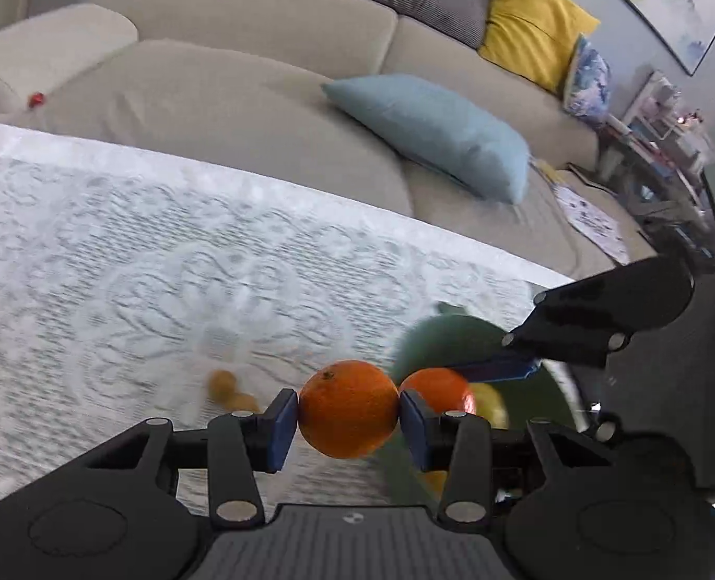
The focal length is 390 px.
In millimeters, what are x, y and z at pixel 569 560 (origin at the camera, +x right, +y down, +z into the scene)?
(32, 40, 41)

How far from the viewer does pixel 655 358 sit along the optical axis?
111 mm

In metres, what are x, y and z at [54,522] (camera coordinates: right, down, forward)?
(-0.051, 0.039, 0.042)

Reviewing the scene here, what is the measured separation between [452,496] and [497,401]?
27.0cm

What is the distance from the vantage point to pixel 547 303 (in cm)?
17.4

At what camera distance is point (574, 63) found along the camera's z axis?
3.663 ft

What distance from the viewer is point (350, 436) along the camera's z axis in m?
0.142

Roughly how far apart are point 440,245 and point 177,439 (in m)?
0.518

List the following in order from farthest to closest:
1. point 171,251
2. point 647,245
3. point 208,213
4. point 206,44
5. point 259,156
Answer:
point 647,245 > point 206,44 > point 259,156 > point 208,213 > point 171,251

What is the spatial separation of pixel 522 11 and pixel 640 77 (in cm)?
77.1

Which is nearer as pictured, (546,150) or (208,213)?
(208,213)

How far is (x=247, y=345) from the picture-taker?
322mm

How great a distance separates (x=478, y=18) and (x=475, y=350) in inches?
48.98

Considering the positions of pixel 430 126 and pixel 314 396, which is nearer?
pixel 314 396

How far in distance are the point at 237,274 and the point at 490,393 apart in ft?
0.855

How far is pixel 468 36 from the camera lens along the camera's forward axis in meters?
1.068

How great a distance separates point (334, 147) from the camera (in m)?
0.650

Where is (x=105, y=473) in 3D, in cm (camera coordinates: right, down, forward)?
(-5.0, 3.6, 5.9)

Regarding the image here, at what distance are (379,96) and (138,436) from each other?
755mm

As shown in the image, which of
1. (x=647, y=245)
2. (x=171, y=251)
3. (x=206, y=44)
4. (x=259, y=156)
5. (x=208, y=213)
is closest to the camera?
(x=171, y=251)

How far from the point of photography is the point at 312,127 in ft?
2.182

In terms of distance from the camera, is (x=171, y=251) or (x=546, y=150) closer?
(x=171, y=251)

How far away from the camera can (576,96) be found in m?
1.164
